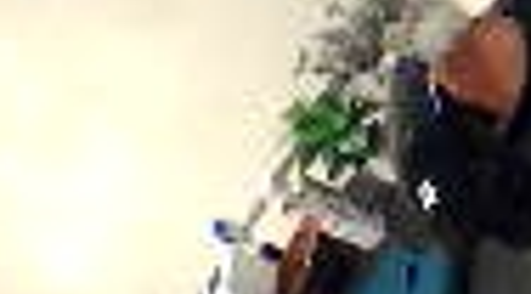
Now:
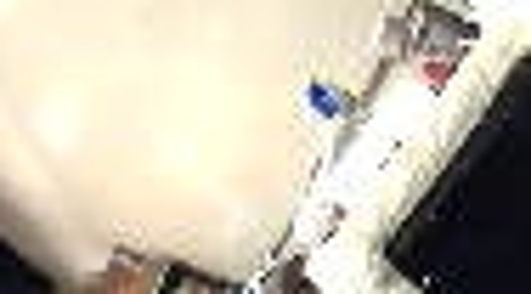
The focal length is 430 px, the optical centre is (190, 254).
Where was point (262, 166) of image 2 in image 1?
[160, 277]
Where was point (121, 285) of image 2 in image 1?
out of view
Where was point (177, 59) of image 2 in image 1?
[94, 188]
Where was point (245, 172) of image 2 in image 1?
[144, 282]
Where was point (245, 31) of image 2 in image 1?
[155, 170]
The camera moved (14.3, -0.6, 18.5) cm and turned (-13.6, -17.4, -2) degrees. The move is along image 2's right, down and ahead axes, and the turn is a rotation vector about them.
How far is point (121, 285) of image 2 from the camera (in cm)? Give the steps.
Match in image 1: out of view, so can't triangulate
Depth by eye ≈ 242.8 cm
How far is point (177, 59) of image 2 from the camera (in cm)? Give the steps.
Match in image 1: (94, 188)
Lens distortion: too large to triangulate
Depth by eye ≈ 106.3 cm
